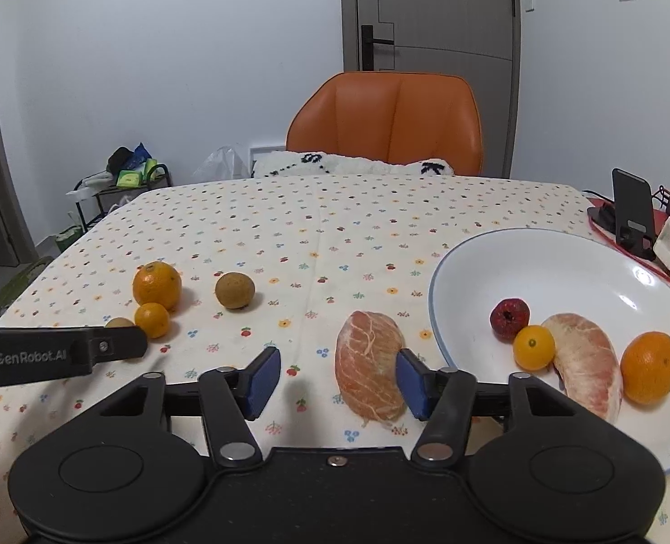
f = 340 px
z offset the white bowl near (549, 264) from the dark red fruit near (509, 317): 4.5cm
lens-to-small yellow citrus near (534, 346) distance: 15.2cm
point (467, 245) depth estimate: 21.5cm
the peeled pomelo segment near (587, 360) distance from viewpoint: 14.1cm
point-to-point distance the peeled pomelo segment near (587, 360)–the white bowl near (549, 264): 9.9cm
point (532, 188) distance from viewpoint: 42.0cm
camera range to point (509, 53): 125.4cm
